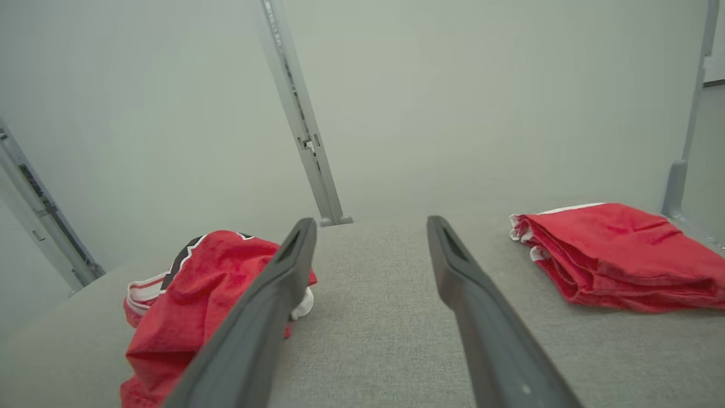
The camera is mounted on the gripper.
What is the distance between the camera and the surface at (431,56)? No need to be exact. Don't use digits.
Sixty-eight centimetres.
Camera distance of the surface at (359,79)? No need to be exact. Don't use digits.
Seventy-two centimetres.
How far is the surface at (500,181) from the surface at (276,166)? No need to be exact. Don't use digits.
Sixty-six centimetres.
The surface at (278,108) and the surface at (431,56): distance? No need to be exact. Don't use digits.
Forty-three centimetres.
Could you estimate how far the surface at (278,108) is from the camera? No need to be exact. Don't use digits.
Seventy-eight centimetres.
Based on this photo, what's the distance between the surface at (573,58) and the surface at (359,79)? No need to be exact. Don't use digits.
Fifty-one centimetres.
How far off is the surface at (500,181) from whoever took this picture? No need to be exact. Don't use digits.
Seventy-eight centimetres.
